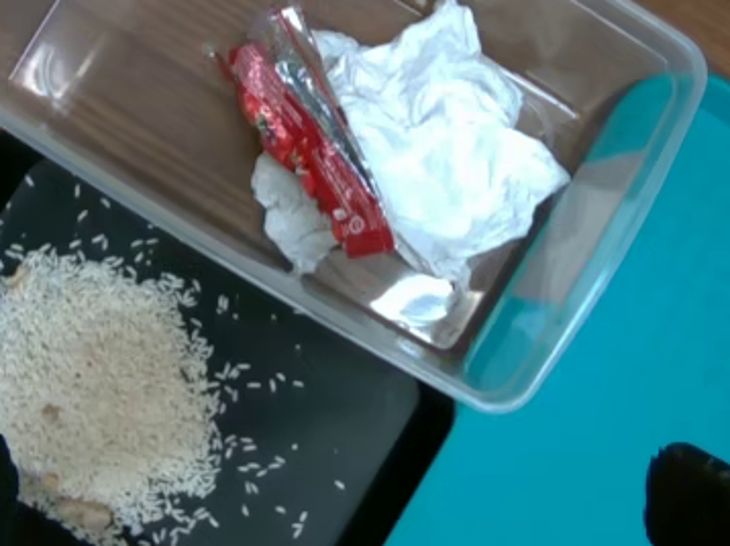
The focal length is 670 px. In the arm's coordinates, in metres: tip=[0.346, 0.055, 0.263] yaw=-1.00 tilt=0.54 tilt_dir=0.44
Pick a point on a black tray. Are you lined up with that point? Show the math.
Black tray: at (366, 420)
Going straight down, the gripper lands at: (295, 336)
Error right in the image ≈ 0.039 m
Error up in the image ≈ -0.046 m
Image right, in the arm's axes = (cos(yaw), sin(yaw)) = (cos(-1.00), sin(-1.00)) = (0.540, -0.841)
Image up, in the arm's axes = (-sin(yaw), cos(yaw)) = (0.841, 0.540)
Move = error right × image right + error up × image up = 0.039 × (0.540, -0.841) + (-0.046) × (0.841, 0.540) = (-0.018, -0.058) m
Goal = tip + move = (0.346, 0.055) + (-0.018, -0.058) = (0.328, -0.003) m
Length of the move = √((-0.018)² + (-0.058)²) = 0.061 m
Lined up (within 0.02 m)? 0.061 ≥ 0.02, so no
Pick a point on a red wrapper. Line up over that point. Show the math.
Red wrapper: at (272, 64)
Going straight down, the gripper lands at: (295, 336)
Error right in the image ≈ -0.014 m
Error up in the image ≈ 0.135 m
Image right, in the arm's axes = (cos(yaw), sin(yaw)) = (cos(-1.00), sin(-1.00)) = (0.540, -0.841)
Image up, in the arm's axes = (-sin(yaw), cos(yaw)) = (0.841, 0.540)
Move = error right × image right + error up × image up = -0.014 × (0.540, -0.841) + 0.135 × (0.841, 0.540) = (0.106, 0.085) m
Goal = tip + move = (0.346, 0.055) + (0.106, 0.085) = (0.452, 0.140) m
Length of the move = √(0.106² + 0.085²) = 0.136 m
Lined up already (within 0.02 m)? 0.136 ≥ 0.02, so no
